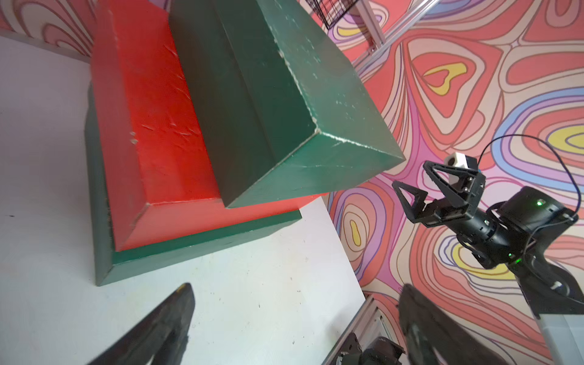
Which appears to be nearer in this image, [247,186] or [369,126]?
[247,186]

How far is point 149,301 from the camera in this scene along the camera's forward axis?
30.6cm

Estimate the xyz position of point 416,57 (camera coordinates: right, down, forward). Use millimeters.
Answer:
(403, -373, 666)

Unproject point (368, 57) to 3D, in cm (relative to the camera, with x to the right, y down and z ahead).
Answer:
(27.4, -41.3, 74.1)

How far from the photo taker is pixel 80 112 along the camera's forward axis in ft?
1.155

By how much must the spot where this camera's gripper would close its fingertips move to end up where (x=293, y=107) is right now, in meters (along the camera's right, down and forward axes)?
(0.000, -0.095, 0.039)

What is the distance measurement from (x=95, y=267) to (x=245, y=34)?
344mm

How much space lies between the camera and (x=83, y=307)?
0.258 metres

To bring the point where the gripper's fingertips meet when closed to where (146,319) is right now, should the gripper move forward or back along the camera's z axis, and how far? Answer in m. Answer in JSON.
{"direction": "back", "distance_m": 0.023}

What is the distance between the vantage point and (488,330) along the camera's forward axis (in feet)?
1.849

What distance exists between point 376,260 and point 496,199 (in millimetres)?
385

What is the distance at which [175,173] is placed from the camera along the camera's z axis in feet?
0.554

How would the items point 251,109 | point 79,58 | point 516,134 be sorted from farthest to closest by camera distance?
point 516,134 > point 79,58 > point 251,109

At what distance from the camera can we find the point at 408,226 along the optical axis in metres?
0.678

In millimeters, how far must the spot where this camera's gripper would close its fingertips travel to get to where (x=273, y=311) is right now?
413

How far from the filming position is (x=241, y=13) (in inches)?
6.49

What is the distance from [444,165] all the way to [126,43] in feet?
1.500

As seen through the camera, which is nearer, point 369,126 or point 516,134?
point 369,126

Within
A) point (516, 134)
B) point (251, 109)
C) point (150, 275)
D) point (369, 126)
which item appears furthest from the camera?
point (516, 134)

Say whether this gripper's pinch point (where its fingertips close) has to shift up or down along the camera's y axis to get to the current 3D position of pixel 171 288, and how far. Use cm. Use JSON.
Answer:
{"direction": "down", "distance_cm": 11.6}

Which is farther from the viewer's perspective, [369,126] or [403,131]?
[403,131]

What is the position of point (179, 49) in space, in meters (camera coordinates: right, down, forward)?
(-0.130, -0.139, 0.233)

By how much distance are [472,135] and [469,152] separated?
0.044 m

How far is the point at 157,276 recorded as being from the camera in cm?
32.7

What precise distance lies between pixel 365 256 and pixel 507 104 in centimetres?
58.9

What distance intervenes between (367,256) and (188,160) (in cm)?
74.5

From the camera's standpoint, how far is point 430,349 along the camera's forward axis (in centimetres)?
7.8
